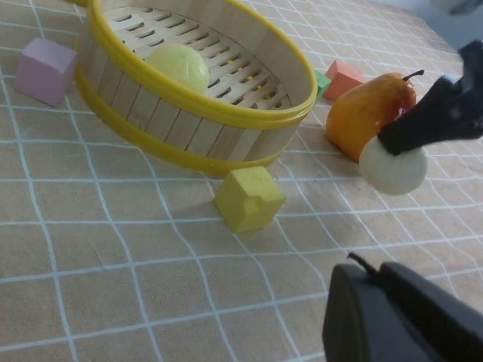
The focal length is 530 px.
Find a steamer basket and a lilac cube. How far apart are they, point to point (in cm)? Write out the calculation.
Steamer basket: at (221, 131), depth ≈ 41.2 cm
Lilac cube: at (47, 64), depth ≈ 40.2 cm
Offset across the image ≈ 14.3 cm
Depth offset = 41.2 − 40.2 = 1.0 cm
Straight-line distance = √(offset across the image² + depth offset²) = √(14.3² + 1.0²) = 14.3 cm
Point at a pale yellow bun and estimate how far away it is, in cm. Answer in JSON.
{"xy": [392, 172], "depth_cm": 45.2}
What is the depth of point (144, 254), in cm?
35.1
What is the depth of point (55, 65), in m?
0.40
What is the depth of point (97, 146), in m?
0.41
